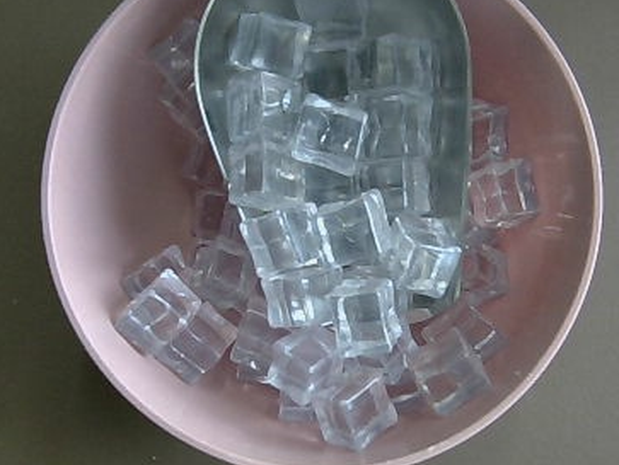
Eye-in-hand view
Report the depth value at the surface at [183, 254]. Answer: about 35.4 centimetres
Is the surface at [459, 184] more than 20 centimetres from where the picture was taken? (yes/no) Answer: yes
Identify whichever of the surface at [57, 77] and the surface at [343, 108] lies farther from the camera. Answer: the surface at [57, 77]
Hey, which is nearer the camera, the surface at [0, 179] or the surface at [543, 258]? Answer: the surface at [543, 258]
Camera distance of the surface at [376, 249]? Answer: about 28.2 centimetres
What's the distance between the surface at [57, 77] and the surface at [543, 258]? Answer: about 24.3 centimetres
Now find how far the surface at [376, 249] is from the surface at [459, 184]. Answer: about 3.9 centimetres
